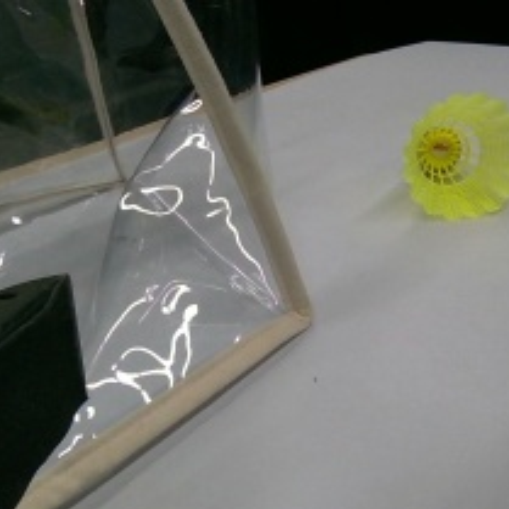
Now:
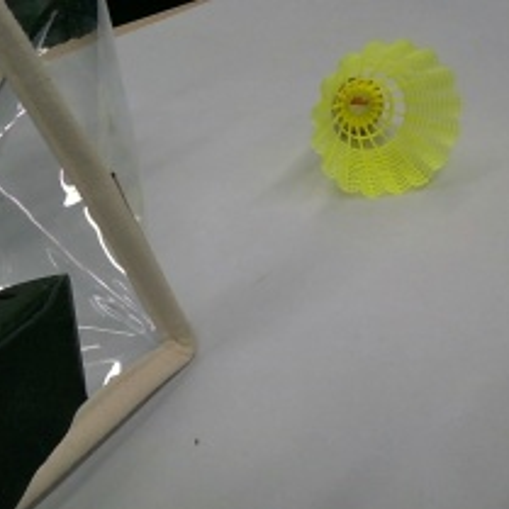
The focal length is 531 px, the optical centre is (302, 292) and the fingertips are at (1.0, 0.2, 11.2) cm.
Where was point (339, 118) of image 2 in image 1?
[423, 160]
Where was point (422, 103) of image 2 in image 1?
[494, 145]
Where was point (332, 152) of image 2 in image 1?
[418, 183]
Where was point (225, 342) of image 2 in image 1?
[332, 317]
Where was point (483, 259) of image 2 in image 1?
out of view
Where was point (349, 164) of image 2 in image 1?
[433, 194]
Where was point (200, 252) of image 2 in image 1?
[313, 254]
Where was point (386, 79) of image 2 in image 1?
[463, 126]
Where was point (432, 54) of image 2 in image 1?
[503, 104]
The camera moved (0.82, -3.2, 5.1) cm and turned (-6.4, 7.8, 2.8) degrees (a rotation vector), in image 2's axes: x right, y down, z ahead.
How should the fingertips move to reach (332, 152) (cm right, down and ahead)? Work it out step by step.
Match in image 1: (418, 183)
Lens distortion: small
Without the rotation = (418, 183) rotated by (6.4, -7.8, -2.8) degrees = (339, 118)
Parallax in y = 118 - 152 = -34 px
Pixels from centre = 118 - 292 = -174 px
Depth = (focal length · move down - pixels from centre · move ahead) / parallax = (531 · (-3.2) - (-174) · 5.1) / (-34) = (-1699.2 - (-887.4)) / (-34) = -811.8 / (-34) = 23.9 cm
Right of the camera = (x - centre x) · depth / focal length = (332 - 302) · 23.9 / 531 = 1.4 cm
Down from the camera = (y - centre y) · depth / focal length = (152 - 292) · 23.9 / 531 = -6.3 cm
Offset = (right, down, depth) - fingertips = (1.4, -6.3, 23.9) - (1.0, 0.2, 11.2) = (0.4, -6.5, 12.7) cm
Between the fingers? no
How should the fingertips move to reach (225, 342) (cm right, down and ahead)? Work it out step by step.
Match in image 1: (332, 317)
Lens distortion: small
Without the rotation = (332, 317) rotated by (6.4, -7.8, -2.8) degrees = (259, 258)
Parallax in y = 258 - 342 = -84 px
Pixels from centre = 258 - 292 = -34 px
Depth = (focal length · move down - pixels from centre · move ahead) / parallax = (531 · (-3.2) - (-34) · 5.1) / (-84) = (-1699.2 - (-173.4)) / (-84) = -1525.8 / (-84) = 18.2 cm
Right of the camera = (x - centre x) · depth / focal length = (225 - 302) · 18.2 / 531 = -2.6 cm
Down from the camera = (y - centre y) · depth / focal length = (342 - 292) · 18.2 / 531 = 1.7 cm
Offset = (right, down, depth) - fingertips = (-2.6, 1.7, 18.2) - (1.0, 0.2, 11.2) = (-3.6, 1.5, 7.0) cm
Between the fingers? no
